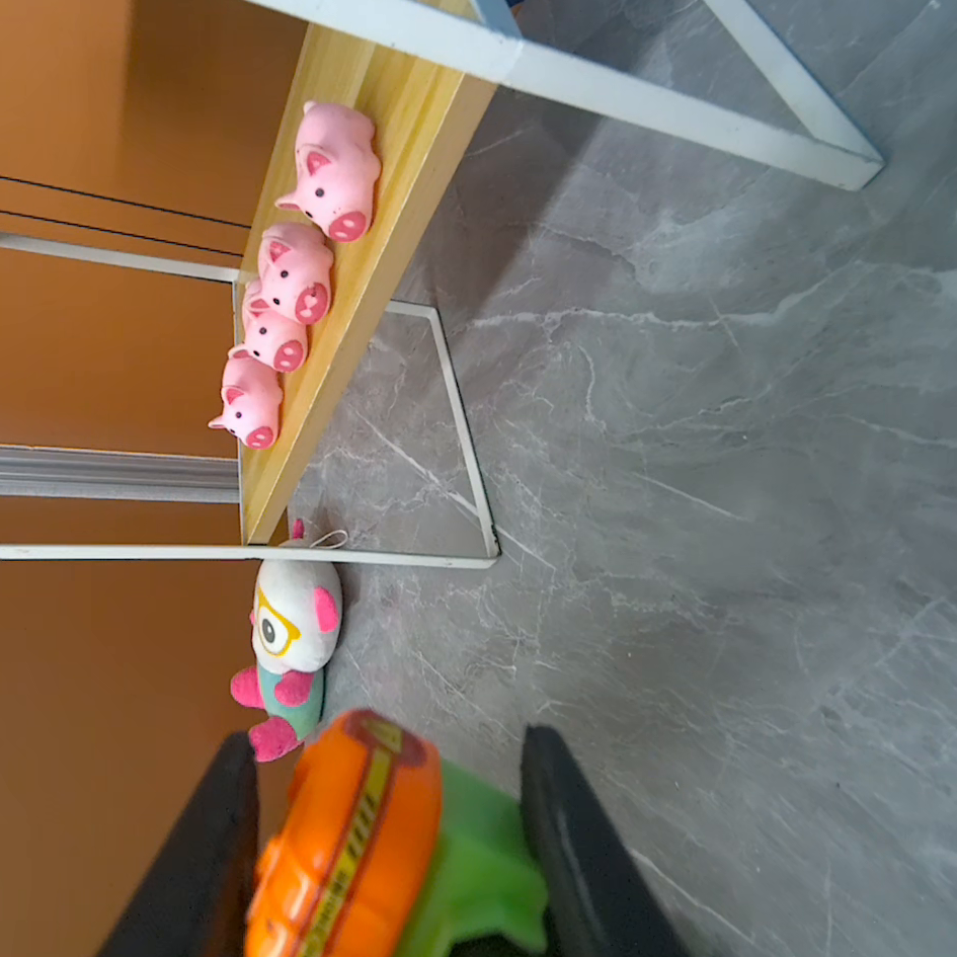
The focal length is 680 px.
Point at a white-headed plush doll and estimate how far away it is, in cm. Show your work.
Pixel: (297, 590)
Opposite edges: (262, 762), (305, 560)
Span in pixels = sqrt((305 - 262)^2 + (762 - 560)^2) = 207 px
Physical span: about 19.1 cm
Depth = focal length * physical span / span in pixels = 680 * 19.1 / 207 = 62.7 cm
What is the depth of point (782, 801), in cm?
25.2
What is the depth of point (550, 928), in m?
0.079
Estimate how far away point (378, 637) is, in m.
0.599
